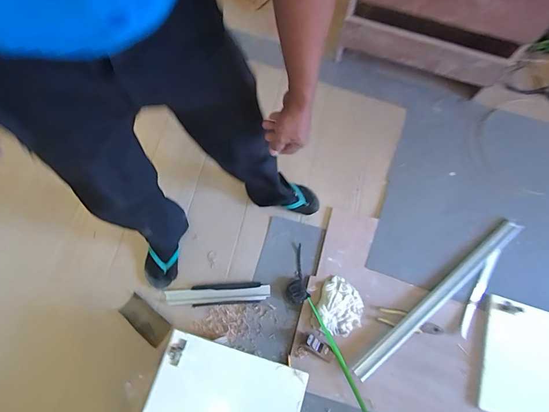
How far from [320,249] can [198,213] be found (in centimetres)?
44.8

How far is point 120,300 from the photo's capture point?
1.09 meters

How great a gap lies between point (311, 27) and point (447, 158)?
42.90 inches

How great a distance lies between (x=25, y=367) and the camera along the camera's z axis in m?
1.07

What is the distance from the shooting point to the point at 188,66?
1.724 ft

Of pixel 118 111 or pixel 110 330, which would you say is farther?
pixel 110 330

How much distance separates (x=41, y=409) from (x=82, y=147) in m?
0.94

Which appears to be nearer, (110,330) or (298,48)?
(298,48)

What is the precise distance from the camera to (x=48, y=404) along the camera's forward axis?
1039 millimetres

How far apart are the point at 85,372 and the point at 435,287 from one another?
46.30 inches

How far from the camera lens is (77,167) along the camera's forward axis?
0.59 metres

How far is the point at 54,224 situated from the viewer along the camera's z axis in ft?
4.01

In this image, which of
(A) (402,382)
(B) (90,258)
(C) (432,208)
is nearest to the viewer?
(A) (402,382)

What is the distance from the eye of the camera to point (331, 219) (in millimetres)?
1178

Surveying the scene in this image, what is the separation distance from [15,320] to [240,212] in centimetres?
82.9

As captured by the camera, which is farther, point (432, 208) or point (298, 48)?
point (432, 208)

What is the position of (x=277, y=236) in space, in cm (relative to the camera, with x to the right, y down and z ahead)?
(1.2, 10.7, 116.1)

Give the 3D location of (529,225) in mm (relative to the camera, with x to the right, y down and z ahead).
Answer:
(910, 69, 1191)

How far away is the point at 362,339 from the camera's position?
1037mm

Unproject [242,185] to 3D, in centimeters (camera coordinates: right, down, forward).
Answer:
(-11.9, -7.5, 122.5)

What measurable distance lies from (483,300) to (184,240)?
3.300 ft

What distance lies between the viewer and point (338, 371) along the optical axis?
102.4 cm

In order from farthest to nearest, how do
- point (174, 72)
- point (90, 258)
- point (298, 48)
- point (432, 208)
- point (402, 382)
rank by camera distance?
point (432, 208) → point (90, 258) → point (402, 382) → point (174, 72) → point (298, 48)
